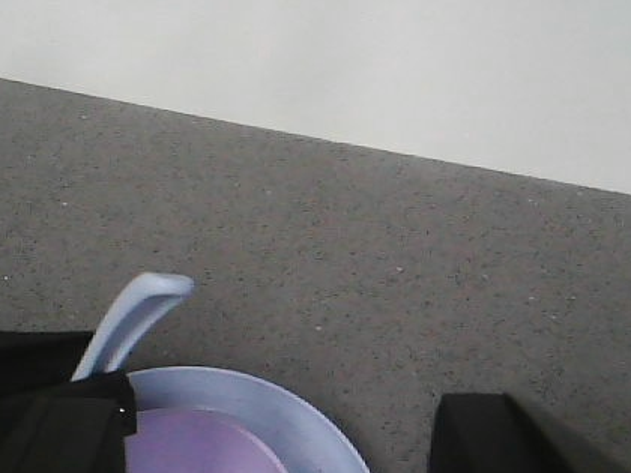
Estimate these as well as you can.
Operator: how far away is the surface at (446, 150) from the camera in this shot
[cm]
Robot: 64.1 centimetres
Operator: The surface at (507, 277) — depth, in cm?
Robot: 54.0 centimetres
Operator: What's the distance between the surface at (54, 72) and the surface at (401, 467), in cm?
Robot: 52.0 centimetres
Operator: Which is at less depth: the surface at (54, 72) or the surface at (329, 24)?
Robot: the surface at (329, 24)
Operator: Find out if the surface at (428, 66) is farther than 31 centimetres from the camera
Robot: yes
